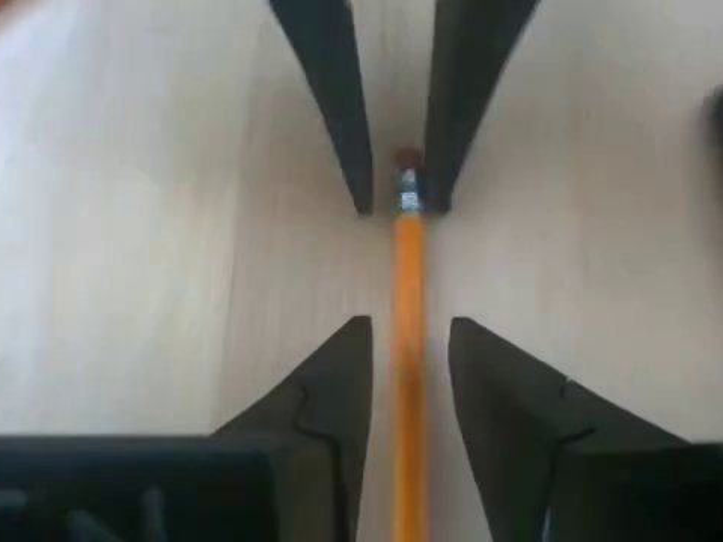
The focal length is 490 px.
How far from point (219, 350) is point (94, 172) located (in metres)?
0.064

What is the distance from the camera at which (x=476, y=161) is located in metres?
0.140

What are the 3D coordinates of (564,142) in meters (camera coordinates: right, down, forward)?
(0.059, -0.038, 0.142)

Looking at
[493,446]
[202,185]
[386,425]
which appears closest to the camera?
[493,446]

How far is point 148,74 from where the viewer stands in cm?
14.8

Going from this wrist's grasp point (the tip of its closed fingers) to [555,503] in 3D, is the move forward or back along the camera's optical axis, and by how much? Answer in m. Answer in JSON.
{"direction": "back", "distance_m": 0.045}

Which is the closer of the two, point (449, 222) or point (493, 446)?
point (493, 446)

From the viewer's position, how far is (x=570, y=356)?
0.403ft

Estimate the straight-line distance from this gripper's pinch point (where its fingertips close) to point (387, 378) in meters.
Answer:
0.014

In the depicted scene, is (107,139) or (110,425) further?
(107,139)

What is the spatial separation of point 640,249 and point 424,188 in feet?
0.201

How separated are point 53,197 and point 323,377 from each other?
0.104m

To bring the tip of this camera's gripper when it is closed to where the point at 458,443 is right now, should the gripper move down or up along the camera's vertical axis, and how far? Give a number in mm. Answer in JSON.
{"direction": "down", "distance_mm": 22}

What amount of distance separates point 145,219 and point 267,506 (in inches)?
4.53

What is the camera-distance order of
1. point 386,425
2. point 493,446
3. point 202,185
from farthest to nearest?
point 202,185, point 386,425, point 493,446

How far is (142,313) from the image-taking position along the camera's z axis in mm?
125

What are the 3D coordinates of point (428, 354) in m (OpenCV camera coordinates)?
(0.017, 0.021, 0.123)

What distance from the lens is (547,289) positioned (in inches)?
5.05

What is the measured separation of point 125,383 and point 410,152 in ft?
0.314

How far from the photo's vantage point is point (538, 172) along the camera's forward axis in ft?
0.457

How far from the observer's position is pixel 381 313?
0.126m

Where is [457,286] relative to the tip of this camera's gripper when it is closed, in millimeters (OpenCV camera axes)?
(14, -15, 19)

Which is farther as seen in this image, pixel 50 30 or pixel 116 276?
pixel 50 30

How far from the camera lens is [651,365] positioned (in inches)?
4.82

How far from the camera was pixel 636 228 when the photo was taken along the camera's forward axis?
0.134 meters

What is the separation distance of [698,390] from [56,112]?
7.52 inches

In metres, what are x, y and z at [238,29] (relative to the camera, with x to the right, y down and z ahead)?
(-0.038, -0.076, 0.153)
